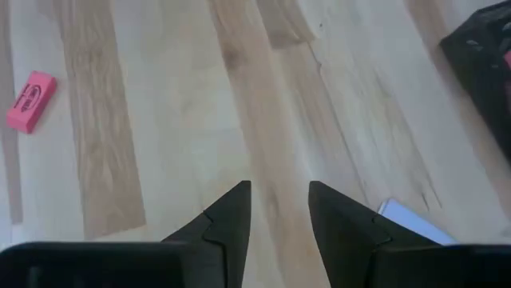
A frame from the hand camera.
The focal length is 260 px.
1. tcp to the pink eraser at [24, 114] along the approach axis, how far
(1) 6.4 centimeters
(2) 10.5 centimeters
(2) 10.5 centimeters
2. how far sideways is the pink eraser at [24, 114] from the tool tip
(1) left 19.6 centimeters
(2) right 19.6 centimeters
(1) left 19.6 centimeters
